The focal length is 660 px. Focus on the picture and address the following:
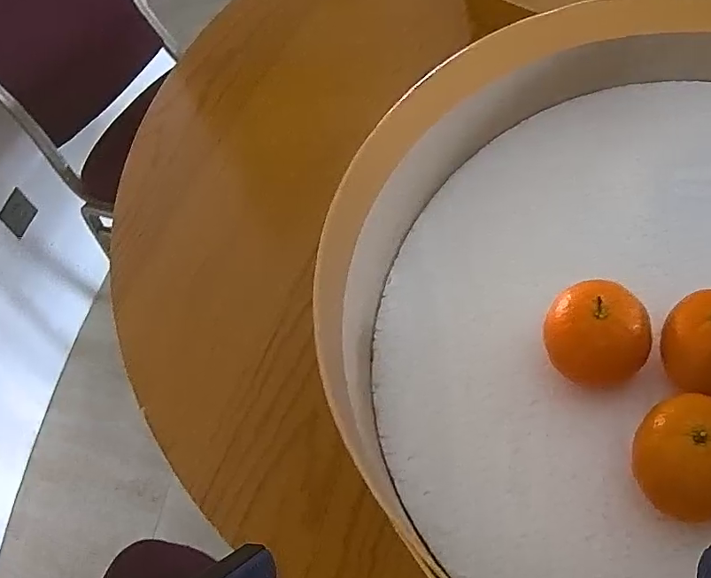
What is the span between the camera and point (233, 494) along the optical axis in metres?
0.314

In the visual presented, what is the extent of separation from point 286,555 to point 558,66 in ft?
0.983

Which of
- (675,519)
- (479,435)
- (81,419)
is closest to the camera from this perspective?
(675,519)

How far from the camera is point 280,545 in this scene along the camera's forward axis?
11.42 inches

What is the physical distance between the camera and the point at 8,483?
4.433 feet

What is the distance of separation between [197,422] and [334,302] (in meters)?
0.127

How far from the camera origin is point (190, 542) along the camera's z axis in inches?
45.71

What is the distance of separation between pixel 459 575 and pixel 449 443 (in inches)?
2.30

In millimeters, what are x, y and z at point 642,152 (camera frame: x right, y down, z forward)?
(155, -80, 337)

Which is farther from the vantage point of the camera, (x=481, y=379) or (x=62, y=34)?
(x=62, y=34)

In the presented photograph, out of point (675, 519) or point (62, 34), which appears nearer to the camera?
point (675, 519)

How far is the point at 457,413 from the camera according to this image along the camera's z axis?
282 millimetres

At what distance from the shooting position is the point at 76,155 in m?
1.268

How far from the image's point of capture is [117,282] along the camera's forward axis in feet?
1.436

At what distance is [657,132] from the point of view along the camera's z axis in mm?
343

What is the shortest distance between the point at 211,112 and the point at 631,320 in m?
0.399

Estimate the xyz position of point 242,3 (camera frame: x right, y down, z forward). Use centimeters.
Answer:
(-13.1, -30.3, 65.1)

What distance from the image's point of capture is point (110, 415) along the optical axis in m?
1.401

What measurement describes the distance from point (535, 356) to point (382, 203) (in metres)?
0.105

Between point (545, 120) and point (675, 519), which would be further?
point (545, 120)

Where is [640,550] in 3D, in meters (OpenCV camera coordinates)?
(0.108, 0.100, 0.222)

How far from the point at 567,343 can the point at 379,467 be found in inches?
3.52

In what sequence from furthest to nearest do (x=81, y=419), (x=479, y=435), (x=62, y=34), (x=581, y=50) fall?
(x=81, y=419)
(x=62, y=34)
(x=581, y=50)
(x=479, y=435)
